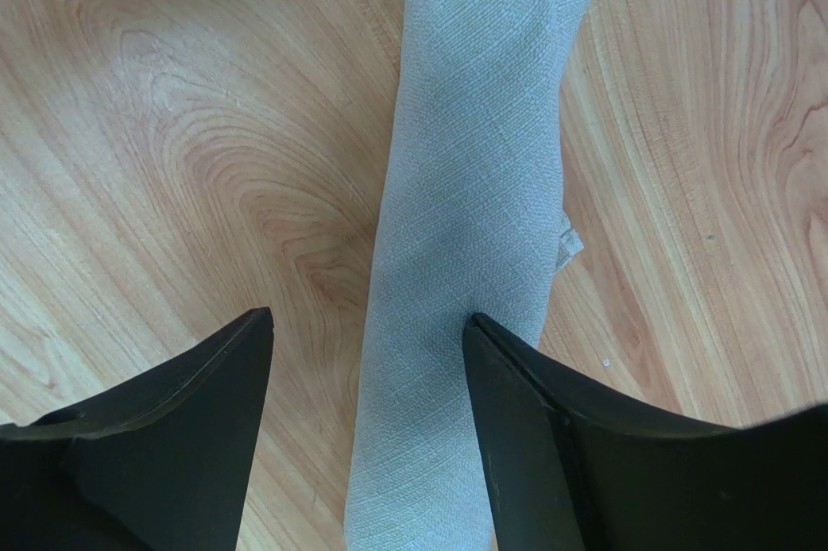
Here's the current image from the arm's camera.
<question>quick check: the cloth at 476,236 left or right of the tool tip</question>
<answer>Right.</answer>
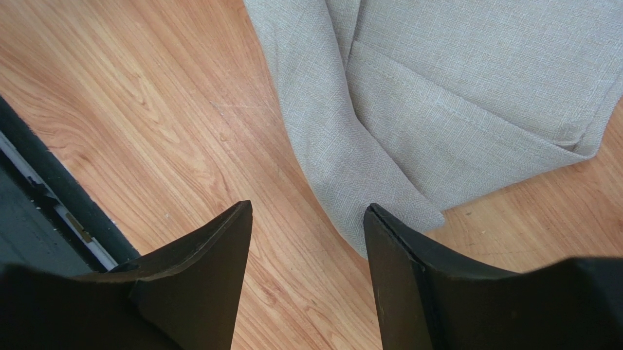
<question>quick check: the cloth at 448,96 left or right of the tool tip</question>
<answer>Right.</answer>
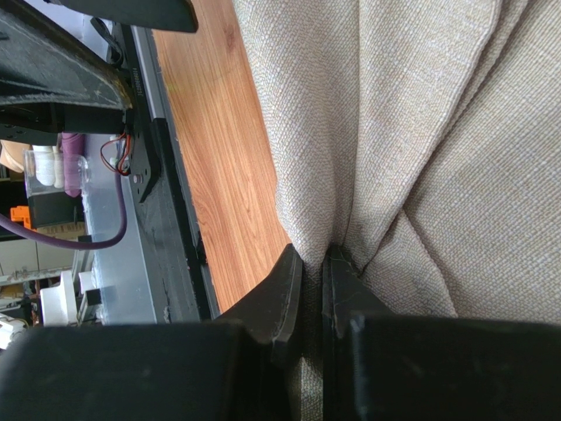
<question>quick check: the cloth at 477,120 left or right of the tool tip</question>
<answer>Right.</answer>
